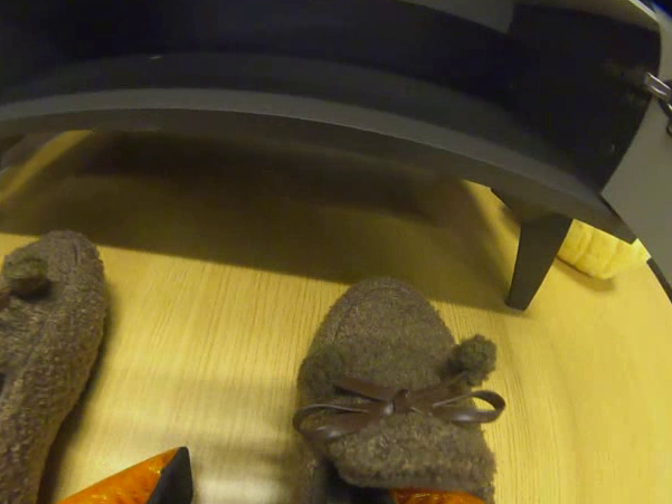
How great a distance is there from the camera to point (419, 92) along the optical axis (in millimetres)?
270

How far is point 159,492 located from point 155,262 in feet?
0.561

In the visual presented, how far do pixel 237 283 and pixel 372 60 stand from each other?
314mm

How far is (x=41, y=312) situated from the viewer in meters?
0.113

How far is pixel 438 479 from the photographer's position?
0.089m

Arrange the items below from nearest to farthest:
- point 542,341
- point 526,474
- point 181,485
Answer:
point 181,485, point 526,474, point 542,341

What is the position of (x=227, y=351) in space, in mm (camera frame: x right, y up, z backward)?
(-58, -60, -177)

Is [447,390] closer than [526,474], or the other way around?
[447,390]

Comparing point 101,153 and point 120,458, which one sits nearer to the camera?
point 120,458

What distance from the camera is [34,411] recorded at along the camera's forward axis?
8.7cm

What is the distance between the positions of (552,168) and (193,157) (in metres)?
0.323

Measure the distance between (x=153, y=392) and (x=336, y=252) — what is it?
16.6 cm

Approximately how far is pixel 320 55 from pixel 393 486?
41.4 centimetres

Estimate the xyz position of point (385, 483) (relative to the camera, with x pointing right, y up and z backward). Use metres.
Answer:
(0.019, -0.079, -0.088)

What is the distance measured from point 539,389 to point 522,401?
0.076ft

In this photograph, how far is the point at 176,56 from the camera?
10.68 inches

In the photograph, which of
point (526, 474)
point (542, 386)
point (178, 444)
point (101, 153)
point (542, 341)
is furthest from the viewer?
point (101, 153)

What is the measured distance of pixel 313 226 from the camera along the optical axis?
0.918 feet

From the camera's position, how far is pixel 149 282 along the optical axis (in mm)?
200

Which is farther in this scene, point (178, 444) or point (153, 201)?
point (153, 201)

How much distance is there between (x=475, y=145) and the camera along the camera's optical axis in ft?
0.587

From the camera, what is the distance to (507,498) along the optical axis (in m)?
0.139

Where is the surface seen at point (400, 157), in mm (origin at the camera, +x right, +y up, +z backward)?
(32, 52, -165)
